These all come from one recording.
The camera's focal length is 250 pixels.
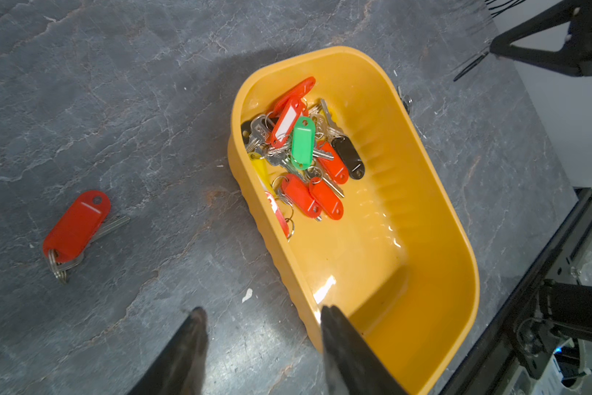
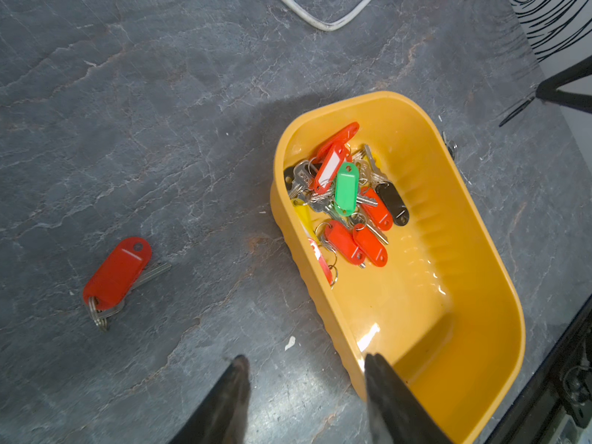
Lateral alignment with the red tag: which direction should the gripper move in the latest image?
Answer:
left
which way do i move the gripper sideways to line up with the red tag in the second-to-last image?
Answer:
left
